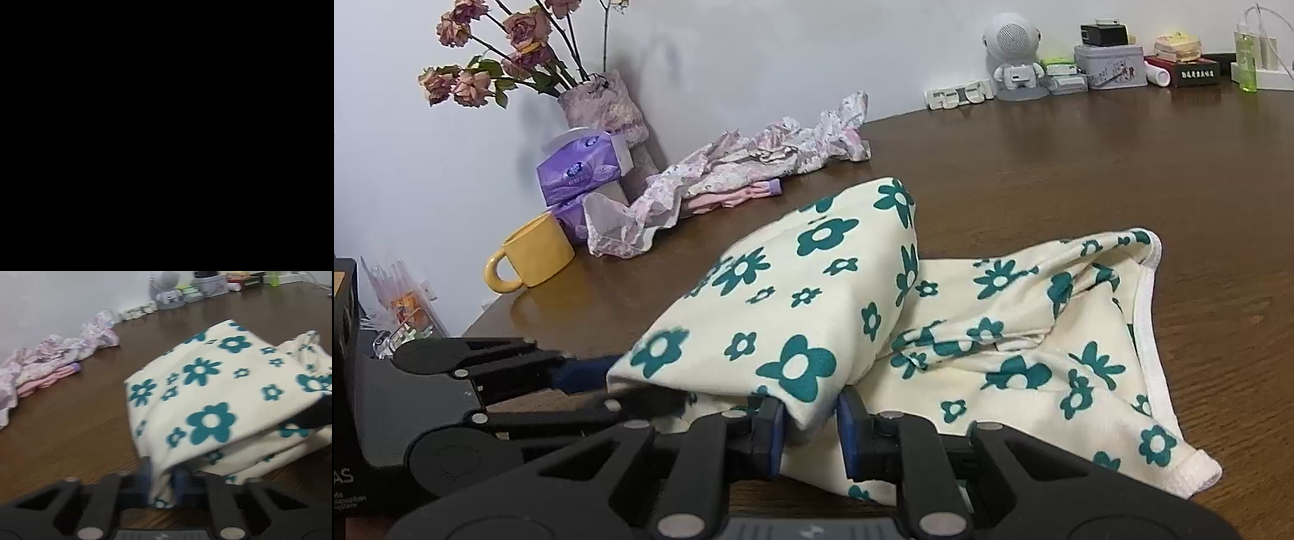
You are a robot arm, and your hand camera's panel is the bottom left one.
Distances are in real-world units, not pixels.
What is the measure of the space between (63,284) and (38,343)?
18.0 cm

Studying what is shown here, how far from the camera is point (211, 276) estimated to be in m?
0.69

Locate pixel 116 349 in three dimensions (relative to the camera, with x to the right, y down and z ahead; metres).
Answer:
(-0.098, -0.111, 0.464)

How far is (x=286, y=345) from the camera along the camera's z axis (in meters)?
0.27

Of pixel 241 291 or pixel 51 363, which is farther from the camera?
pixel 241 291

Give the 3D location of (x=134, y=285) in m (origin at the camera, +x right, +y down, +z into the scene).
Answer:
(-0.093, -0.360, 0.658)

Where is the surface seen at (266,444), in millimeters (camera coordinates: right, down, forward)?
(66, 25, 147)

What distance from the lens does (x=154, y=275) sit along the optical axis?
624 mm

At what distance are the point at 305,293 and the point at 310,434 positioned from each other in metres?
0.64

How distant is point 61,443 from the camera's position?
0.815 feet

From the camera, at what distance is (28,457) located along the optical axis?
0.24 meters

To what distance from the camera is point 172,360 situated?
215mm

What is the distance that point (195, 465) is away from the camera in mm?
141

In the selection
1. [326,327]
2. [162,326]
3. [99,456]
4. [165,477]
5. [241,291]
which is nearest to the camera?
[165,477]

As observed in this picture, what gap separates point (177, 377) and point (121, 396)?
0.434 ft

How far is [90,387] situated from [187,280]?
577 millimetres

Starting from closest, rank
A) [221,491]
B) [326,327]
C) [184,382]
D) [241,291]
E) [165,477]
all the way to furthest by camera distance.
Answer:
1. [221,491]
2. [165,477]
3. [184,382]
4. [326,327]
5. [241,291]

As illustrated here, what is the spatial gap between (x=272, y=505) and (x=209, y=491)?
2.9 cm

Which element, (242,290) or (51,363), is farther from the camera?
(242,290)

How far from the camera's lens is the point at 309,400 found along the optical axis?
5.29 inches

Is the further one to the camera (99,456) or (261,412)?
(99,456)

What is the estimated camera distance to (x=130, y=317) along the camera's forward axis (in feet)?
2.15

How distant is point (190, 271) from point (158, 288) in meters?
0.17
